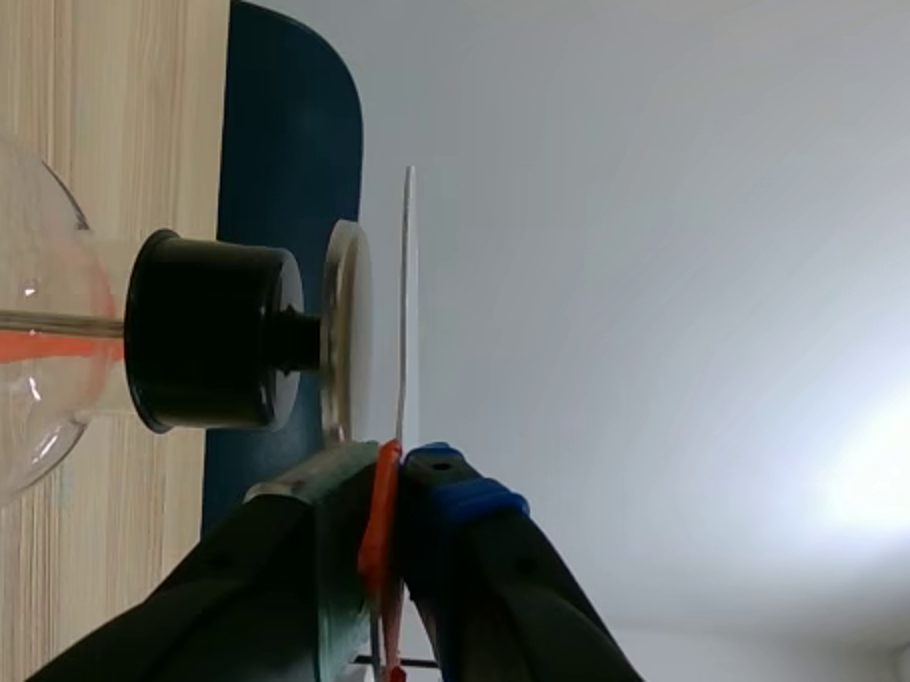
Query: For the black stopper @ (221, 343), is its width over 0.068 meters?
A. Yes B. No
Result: B
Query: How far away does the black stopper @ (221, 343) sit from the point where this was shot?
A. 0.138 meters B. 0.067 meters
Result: A
